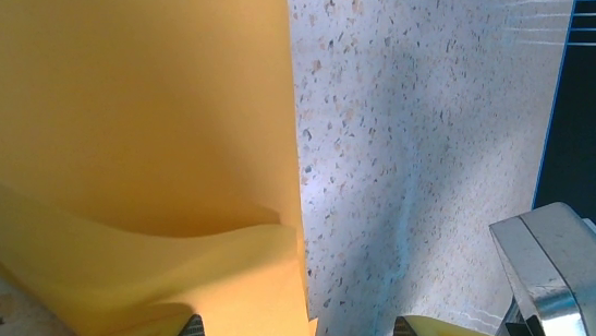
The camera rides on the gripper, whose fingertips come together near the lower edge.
Determine the vertical component, in the gripper camera image, of the paper at (107, 82)'s offset from the gripper's pointing line. No need to be exact.

5 cm up in the wrist view.

How far is the metal fitting at (564, 267) from my fingertips? No need to be exact.

Estimated at 7 cm.

Tell me the distance from the viewpoint to the paper at (107, 82). No need to be exact.

Close to 7 cm.

Would you say the paper at (107, 82) is left or right of the gripper?

Left, that's it.

